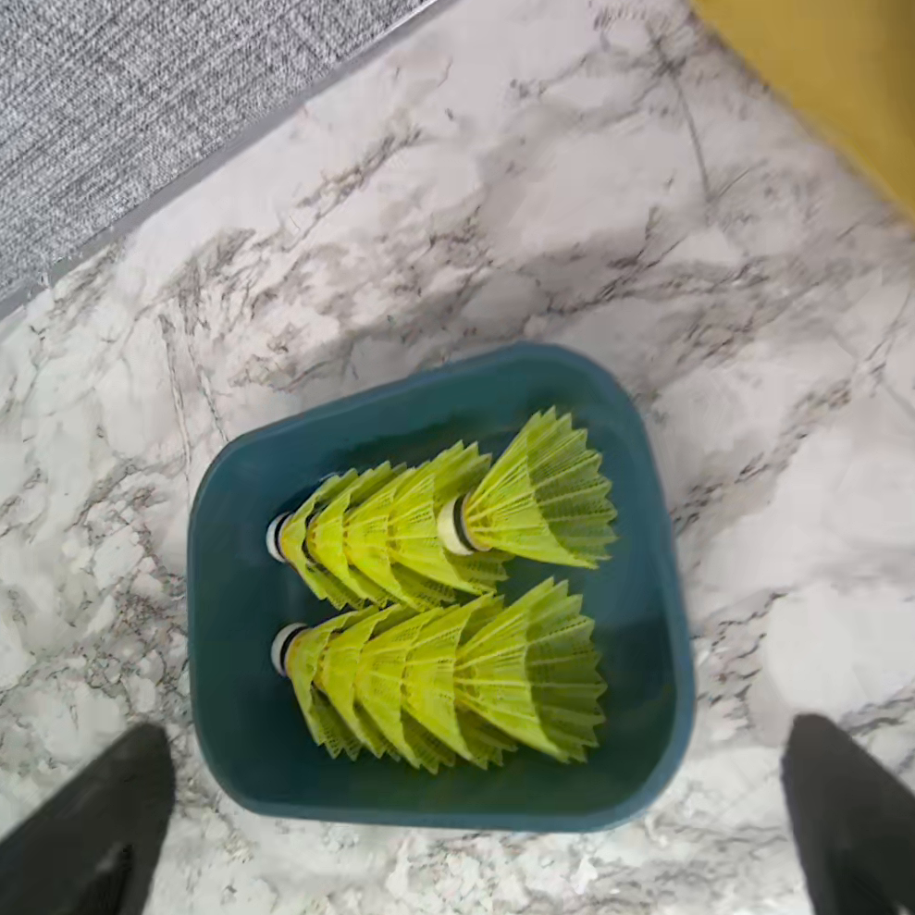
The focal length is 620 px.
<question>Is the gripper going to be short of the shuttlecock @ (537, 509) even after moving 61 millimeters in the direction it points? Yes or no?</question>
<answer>Yes</answer>
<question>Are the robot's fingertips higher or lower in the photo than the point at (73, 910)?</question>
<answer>Higher</answer>
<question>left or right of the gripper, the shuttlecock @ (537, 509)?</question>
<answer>right</answer>
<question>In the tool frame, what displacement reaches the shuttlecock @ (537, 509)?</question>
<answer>24 millimeters right, 59 millimeters down, 148 millimeters forward</answer>
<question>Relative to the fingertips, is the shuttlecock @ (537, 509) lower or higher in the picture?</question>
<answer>Higher</answer>
